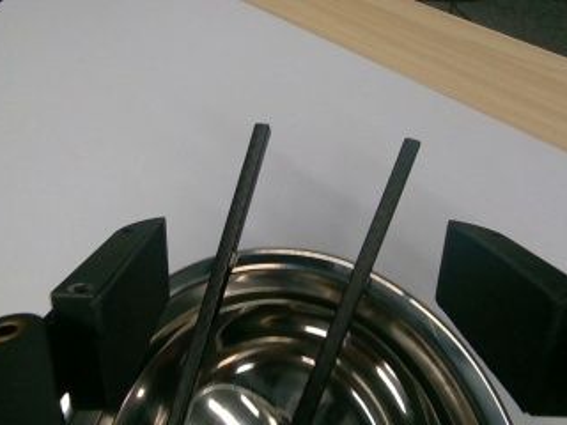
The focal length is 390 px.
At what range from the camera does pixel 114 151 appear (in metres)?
0.228

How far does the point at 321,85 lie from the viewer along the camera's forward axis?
24.2 cm

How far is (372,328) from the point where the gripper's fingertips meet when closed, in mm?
48

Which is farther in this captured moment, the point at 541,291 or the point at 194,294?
the point at 194,294

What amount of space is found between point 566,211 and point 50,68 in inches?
13.01

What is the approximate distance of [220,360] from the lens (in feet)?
0.488

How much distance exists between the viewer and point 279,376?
5.97 inches

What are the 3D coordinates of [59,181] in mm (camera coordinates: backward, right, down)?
(-219, -132, -18)

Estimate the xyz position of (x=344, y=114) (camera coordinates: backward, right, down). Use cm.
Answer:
(-23.1, 3.6, -5.8)

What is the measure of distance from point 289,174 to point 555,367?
6.24 inches

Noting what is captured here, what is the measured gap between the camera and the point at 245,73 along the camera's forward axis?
0.252m

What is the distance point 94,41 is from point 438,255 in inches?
10.81

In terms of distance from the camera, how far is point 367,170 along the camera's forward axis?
0.212 m

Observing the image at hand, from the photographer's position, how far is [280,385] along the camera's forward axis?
151 millimetres

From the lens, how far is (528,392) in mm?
72

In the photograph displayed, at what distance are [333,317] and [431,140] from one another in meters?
0.131

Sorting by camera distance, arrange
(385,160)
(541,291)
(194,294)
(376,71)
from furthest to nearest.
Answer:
(376,71) > (385,160) > (194,294) > (541,291)

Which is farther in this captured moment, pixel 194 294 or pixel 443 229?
pixel 443 229

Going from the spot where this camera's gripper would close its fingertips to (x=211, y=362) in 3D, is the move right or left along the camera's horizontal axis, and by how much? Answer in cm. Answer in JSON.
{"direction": "left", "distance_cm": 3.1}

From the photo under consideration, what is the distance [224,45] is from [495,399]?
251 mm

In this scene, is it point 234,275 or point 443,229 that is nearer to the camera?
point 234,275

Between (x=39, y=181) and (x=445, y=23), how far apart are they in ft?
0.995

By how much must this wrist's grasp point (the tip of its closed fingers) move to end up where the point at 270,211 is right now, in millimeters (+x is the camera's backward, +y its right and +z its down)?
(-91, -11, -7)

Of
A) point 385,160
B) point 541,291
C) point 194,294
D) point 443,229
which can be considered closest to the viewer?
point 541,291

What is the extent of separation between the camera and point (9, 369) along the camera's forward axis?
5.0cm

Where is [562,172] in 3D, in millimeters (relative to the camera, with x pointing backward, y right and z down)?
(-205, 144, -21)

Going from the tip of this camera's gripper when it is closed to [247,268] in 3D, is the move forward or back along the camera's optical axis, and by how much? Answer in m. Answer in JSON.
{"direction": "forward", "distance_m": 0.022}
